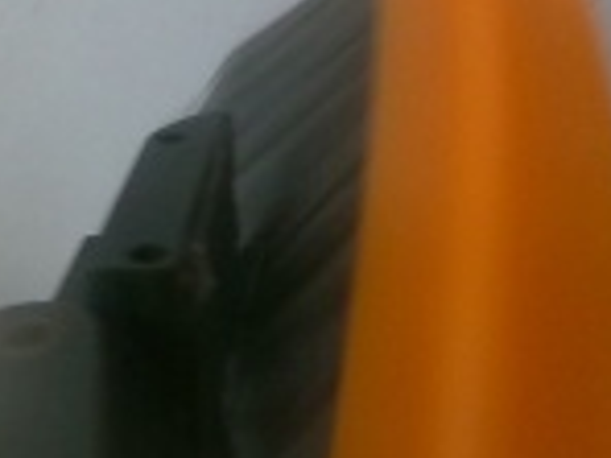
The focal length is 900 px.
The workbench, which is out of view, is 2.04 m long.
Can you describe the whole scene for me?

The photo is a blurry close-up with a smooth orange object filling the right side. To its left are dark grey parts, including a block with small round holes and a ridged surface behind it. The background at the upper left is a plain pale grey.

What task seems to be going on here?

The task isn't clear from this close, blurry view.

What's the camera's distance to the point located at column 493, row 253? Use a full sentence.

The camera sees the point located at column 493, row 253 at a depth of 3.0in.

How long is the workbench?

2.04 m

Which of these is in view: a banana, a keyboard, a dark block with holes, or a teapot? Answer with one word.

Block

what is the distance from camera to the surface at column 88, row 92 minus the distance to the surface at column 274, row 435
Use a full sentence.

The extra depth of the surface at column 88, row 92 over the surface at column 274, row 435 is 2.8in.

